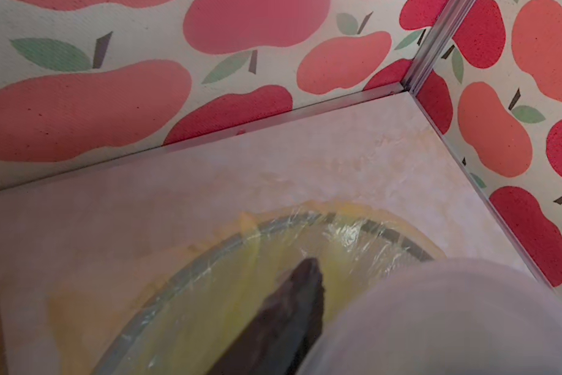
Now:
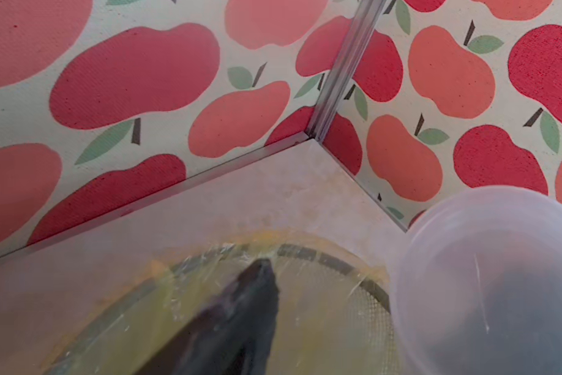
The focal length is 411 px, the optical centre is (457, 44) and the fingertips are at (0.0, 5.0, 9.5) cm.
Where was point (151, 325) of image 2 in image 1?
[236, 279]
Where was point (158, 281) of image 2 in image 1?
[245, 238]
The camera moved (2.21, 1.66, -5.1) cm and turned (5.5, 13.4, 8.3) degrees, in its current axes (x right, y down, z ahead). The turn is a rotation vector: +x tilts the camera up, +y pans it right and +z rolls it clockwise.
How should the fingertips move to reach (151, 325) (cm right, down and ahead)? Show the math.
Same point in image 1: (236, 279)
Lens distortion: small
With the camera's turn undone = (236, 279) rotated by (-5.5, -13.4, -8.3) degrees = (120, 429)
Parallax in y = 429 - 325 = 104 px
Pixels from centre = 429 - 44 = 385 px
Depth = (focal length * move down - pixels from centre * move ahead) / parallax = (411 * 1.66 - 385 * (-5.1)) / 104 = (682.26 - (-1963.5)) / 104 = 2645.76 / 104 = 25.4 cm
Right of the camera: about -18.9 cm
Down from the camera: about 16.3 cm
Offset = (right, down, depth) - fingertips = (-18.9, 16.3, 25.4) - (0.0, 5.0, 9.5) = (-18.9, 11.3, 15.9) cm
Between the fingers? no
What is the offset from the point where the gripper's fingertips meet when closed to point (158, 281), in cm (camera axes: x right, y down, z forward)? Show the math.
Same point in image 1: (245, 238)
Lens distortion: small
With the camera's turn undone = (245, 238) rotated by (-5.5, -13.4, -8.3) degrees = (128, 371)
Parallax in y = 371 - 281 = 90 px
Pixels from centre = 371 - 44 = 327 px
Depth = (focal length * move down - pixels from centre * move ahead) / parallax = (411 * 1.66 - 327 * (-5.1)) / 90 = (682.26 - (-1667.7)) / 90 = 2349.96 / 90 = 26.1 cm
Right of the camera: about -19.0 cm
Down from the camera: about 14.1 cm
Offset = (right, down, depth) - fingertips = (-19.0, 14.1, 26.1) - (0.0, 5.0, 9.5) = (-19.0, 9.1, 16.6) cm
Between the fingers? no
